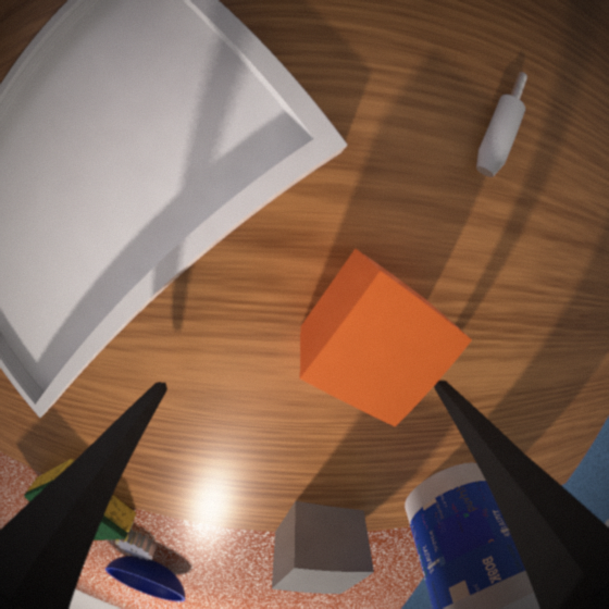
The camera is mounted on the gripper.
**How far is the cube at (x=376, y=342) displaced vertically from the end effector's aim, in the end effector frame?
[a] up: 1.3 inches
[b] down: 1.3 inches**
a

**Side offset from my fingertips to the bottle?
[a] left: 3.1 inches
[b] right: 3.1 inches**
b

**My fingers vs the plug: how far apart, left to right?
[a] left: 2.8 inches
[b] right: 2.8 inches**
b

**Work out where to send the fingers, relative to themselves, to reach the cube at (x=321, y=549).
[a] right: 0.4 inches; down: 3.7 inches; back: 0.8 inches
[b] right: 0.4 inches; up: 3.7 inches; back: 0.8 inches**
a

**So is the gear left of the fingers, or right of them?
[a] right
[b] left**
b

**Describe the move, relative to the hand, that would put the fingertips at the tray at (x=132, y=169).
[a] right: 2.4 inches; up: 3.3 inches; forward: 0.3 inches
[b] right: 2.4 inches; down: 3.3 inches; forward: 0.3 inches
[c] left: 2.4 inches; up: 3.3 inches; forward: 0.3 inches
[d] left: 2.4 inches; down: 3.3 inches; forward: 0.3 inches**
c

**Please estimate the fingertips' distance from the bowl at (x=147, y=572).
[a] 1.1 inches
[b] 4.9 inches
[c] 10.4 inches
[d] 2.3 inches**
c

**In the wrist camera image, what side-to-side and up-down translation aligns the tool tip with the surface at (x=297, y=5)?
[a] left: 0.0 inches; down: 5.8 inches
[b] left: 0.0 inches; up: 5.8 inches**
b

